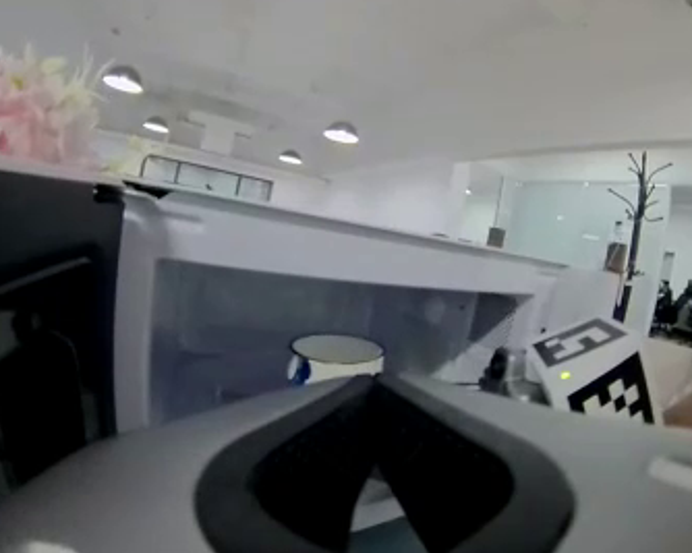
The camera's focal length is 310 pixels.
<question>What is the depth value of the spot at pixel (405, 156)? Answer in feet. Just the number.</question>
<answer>16.1</answer>
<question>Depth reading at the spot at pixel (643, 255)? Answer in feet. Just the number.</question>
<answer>10.4</answer>
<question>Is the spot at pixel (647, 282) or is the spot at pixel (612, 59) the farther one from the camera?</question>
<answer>spot at pixel (647, 282)</answer>
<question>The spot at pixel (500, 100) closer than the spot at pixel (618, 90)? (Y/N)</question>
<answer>N.</answer>
